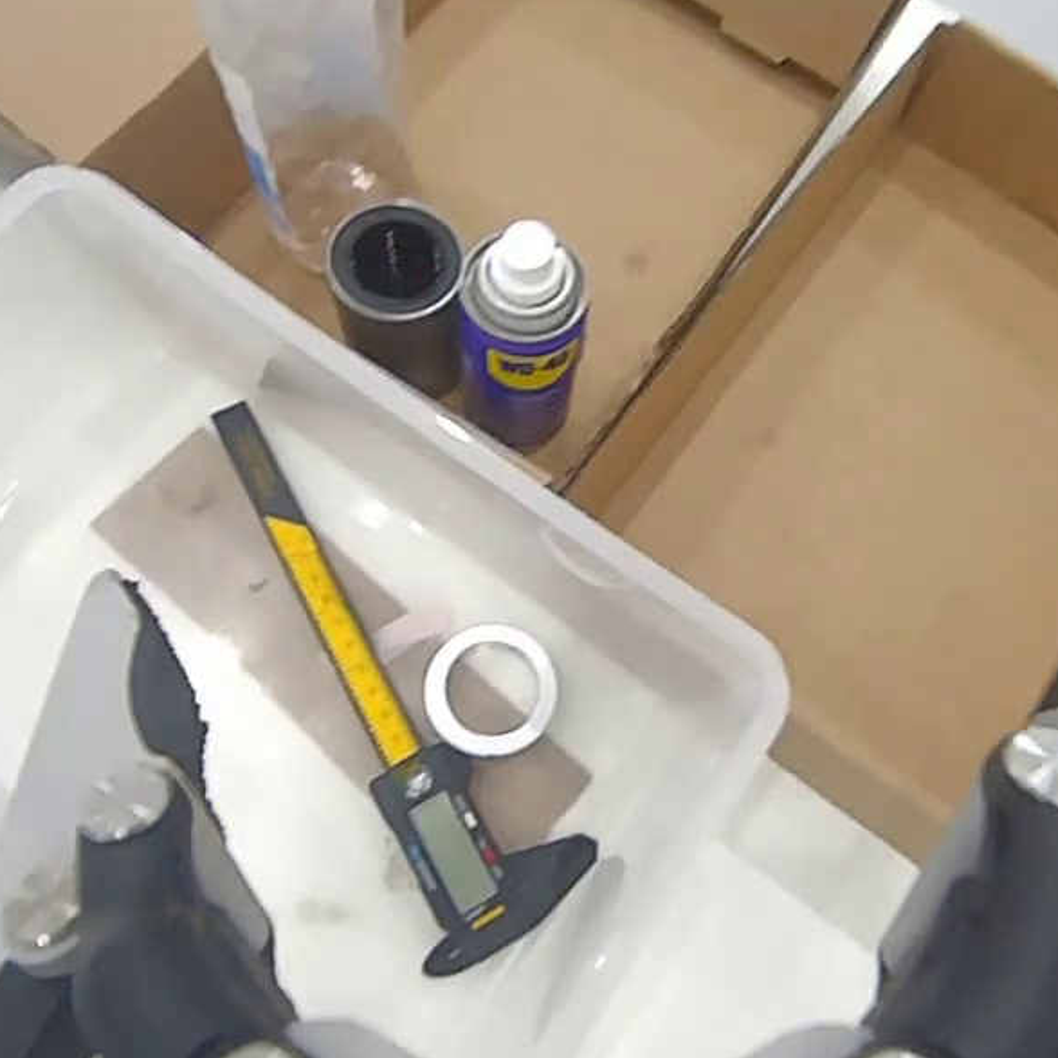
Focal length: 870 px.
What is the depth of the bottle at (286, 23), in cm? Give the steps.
Physical size: about 6.3 cm
Edge pixels: (202, 28), (402, 18)
Size in pixels = sqrt((402 - 202)^2 + (28 - 18)^2) = 200 px
Distance = focal length * physical size / size in pixels = 870 * 6.3 / 200 = 27.4 cm
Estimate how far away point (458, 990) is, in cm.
30.4
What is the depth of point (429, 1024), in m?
0.299
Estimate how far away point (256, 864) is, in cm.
30.9
